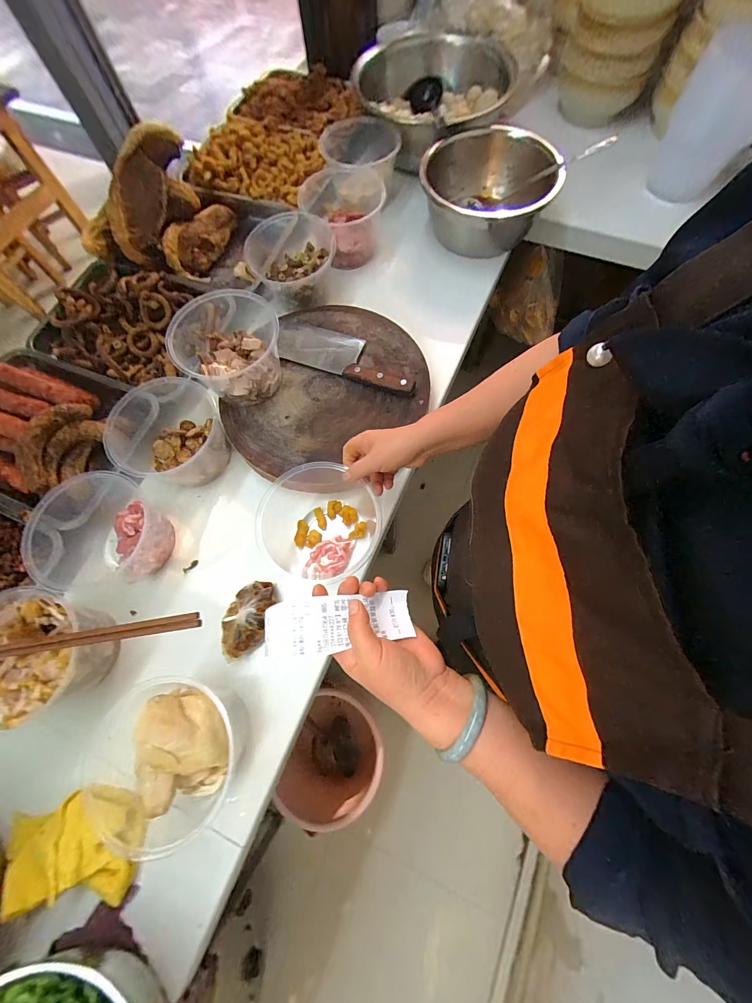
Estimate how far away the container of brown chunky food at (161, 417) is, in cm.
58.2
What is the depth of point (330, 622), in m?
0.329
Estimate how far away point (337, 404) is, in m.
0.599
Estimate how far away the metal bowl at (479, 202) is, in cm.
72.2
